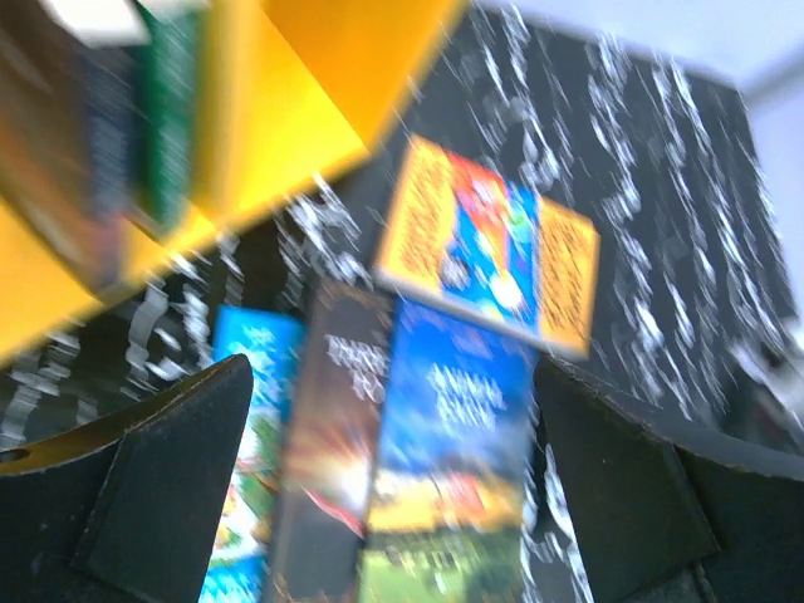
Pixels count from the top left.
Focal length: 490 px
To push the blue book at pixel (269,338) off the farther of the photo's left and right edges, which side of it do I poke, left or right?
left
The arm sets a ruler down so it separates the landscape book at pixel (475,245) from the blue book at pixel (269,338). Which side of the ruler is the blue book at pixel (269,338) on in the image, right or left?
left
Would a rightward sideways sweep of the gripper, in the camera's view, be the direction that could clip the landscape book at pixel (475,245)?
yes
